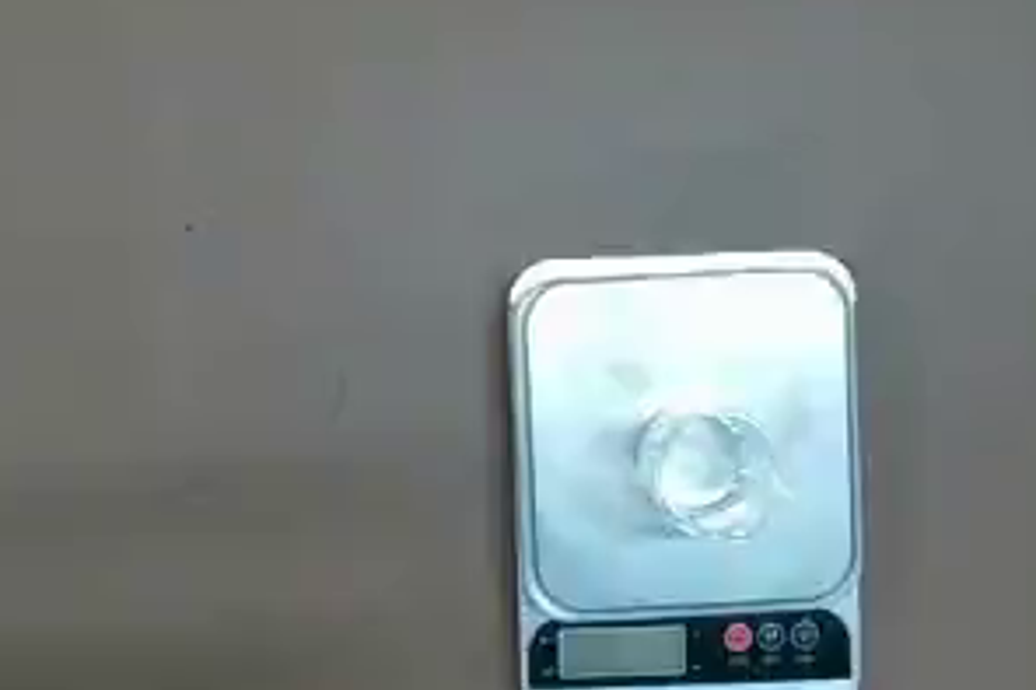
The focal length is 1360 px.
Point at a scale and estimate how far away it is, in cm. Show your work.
Position in the image: (593, 555)
Edge pixels: (511, 496), (857, 484)
Size in the image = √((857 − 511)² + (496 − 484)²) = 346 px
Actual size ≈ 14.6 cm
Distance = focal length × actual size / size in the image = 1360 × 14.6 / 346 = 57.4 cm
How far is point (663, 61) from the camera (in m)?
0.589
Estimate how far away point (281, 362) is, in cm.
59.9
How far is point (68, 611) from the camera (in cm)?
60.7
